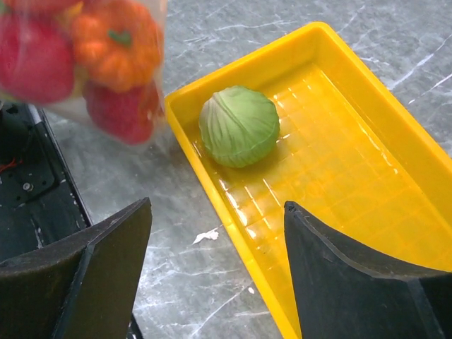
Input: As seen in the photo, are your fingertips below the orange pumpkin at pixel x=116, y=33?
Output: Yes.
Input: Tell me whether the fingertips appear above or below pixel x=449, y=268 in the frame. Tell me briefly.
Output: The fingertips appear above pixel x=449, y=268 in the frame.
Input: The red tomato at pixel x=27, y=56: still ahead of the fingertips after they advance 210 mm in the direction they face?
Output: No
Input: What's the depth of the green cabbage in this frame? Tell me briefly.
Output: Somewhere near 339 mm.
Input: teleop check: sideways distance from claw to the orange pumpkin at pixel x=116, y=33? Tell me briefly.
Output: Something like 89 mm left.
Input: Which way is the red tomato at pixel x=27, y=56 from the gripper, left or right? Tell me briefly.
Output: Going by the photo, left.
